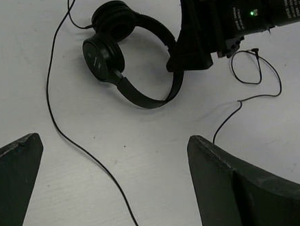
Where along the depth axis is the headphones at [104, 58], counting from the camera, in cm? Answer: about 36.4 centimetres
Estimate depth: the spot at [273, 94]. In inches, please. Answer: about 22.2 inches
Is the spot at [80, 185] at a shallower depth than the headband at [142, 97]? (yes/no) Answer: yes
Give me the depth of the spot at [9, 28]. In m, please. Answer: about 0.390 metres
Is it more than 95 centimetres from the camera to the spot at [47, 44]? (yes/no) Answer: no
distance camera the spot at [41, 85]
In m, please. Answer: about 0.372 metres
